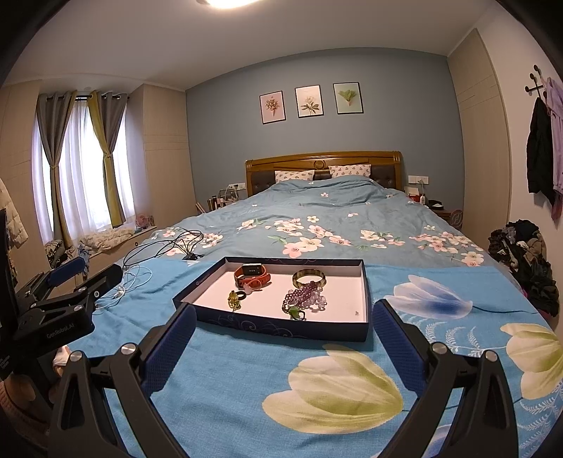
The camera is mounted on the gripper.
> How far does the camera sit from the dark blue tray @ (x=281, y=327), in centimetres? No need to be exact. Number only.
26
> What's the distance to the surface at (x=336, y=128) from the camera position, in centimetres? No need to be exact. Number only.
211
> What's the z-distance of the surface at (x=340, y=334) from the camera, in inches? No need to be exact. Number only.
10
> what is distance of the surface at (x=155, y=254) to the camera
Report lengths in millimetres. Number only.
896
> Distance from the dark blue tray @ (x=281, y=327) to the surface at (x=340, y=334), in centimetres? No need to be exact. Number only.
7
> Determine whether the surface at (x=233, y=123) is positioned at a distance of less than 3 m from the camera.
Yes
